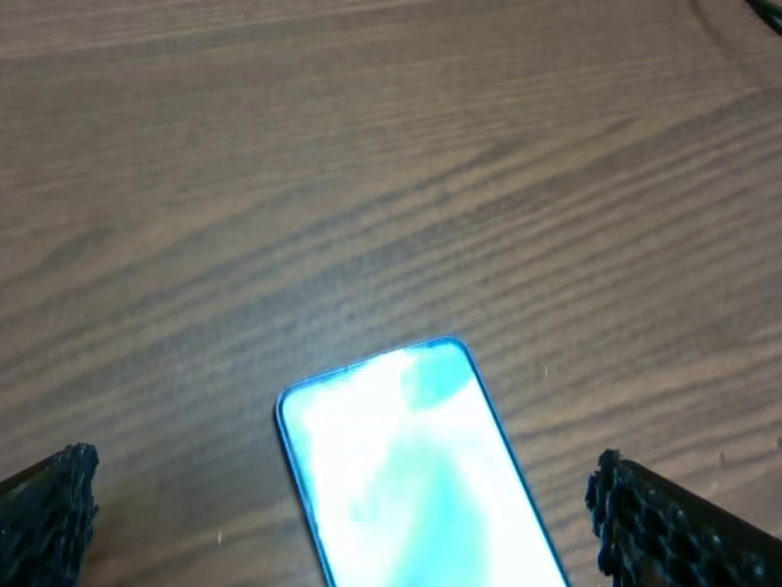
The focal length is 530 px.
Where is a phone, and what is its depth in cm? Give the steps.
Location: (422, 516)
Edge pixels: (310, 524), (512, 457)
Apparent size = √((512 − 310)² + (524 − 457)²) = 213 px
Physical size ≈ 7.4 cm
Depth = focal length × physical size / apparent size = 530 × 7.4 / 213 = 18.4 cm
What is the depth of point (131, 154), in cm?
22.1
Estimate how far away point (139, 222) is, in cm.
21.0
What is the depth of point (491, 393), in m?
0.205
